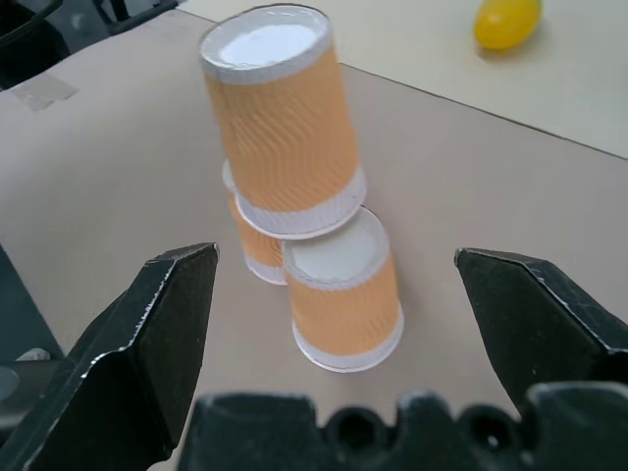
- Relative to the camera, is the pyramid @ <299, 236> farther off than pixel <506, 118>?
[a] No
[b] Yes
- a
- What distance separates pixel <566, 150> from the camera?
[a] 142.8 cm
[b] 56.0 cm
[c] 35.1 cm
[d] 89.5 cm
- c
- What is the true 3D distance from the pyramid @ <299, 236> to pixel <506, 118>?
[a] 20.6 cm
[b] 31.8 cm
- b
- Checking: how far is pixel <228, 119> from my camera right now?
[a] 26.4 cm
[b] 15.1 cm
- b
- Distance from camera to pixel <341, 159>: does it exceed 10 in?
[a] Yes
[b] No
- b
